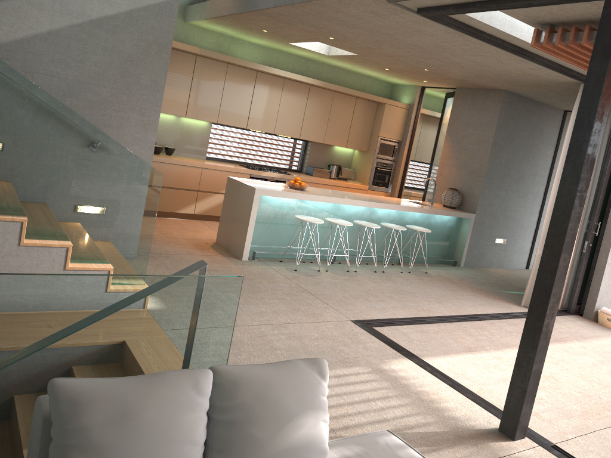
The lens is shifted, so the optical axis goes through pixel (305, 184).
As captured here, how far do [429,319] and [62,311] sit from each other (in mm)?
4305

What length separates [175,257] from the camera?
5.94 metres

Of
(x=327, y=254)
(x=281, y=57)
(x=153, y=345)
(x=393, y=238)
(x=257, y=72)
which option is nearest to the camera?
(x=153, y=345)

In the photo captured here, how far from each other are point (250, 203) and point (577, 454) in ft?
13.4

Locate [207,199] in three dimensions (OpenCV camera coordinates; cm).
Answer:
(-152, 23, 822)

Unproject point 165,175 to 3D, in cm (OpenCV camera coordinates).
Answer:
(-206, -13, 778)

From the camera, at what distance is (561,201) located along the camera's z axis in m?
3.29

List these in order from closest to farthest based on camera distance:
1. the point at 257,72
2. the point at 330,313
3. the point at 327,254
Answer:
the point at 330,313 → the point at 327,254 → the point at 257,72

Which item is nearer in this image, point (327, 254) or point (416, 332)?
point (416, 332)

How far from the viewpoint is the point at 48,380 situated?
2003mm

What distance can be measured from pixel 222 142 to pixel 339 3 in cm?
439

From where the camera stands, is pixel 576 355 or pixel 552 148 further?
pixel 552 148

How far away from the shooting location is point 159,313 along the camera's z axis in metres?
2.20

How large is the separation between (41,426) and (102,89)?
13.7 ft

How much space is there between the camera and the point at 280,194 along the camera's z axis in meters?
6.50

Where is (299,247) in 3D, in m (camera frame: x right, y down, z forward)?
(-0.07, 0.80, 6.78)

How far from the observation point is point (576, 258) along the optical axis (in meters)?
7.10

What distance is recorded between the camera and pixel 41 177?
12.5ft

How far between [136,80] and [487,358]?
4.31 metres

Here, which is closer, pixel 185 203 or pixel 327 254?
pixel 327 254

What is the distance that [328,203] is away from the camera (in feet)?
23.4

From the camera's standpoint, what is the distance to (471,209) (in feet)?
28.5

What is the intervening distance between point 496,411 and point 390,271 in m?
3.65
